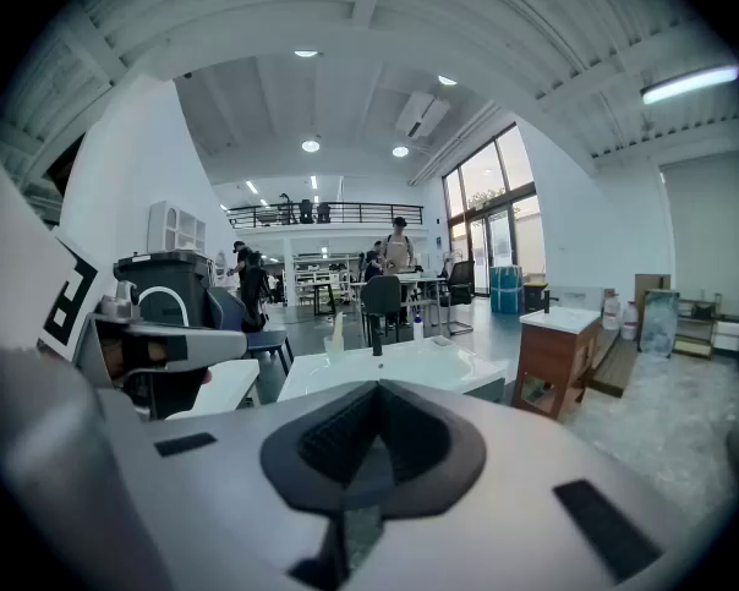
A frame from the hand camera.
Q1. Point <432, 382> or point <365, 184>, farther from camera?
A: point <432, 382> B: point <365, 184>
A1. B

Q2. Quick one: depth of point <295, 156>?
A: 8.4 ft B: 29.1 ft C: 15.6 ft
A2. C

Q3. What's nearer the camera in this picture, point <319, 384> or point <536, 267>?
A: point <319, 384> B: point <536, 267>
A3. A

Q4. how far is point <365, 184> from point <536, 267> in real life
A: 11.8 ft B: 18.6 ft
A4. B

Q5. Estimate the true distance between point <403, 277> and point <432, 382>.
A: 2.5 ft B: 11.5 ft C: 5.3 ft
A5. C

Q6. Is point <403, 277> more distant from the camera than 5 ft?
A: No B: Yes
A6. B

Q7. Along the viewing direction, how far away is point <346, 343>?
A: 3.3 ft B: 7.1 ft C: 15.2 ft D: 1.6 ft
A7. B

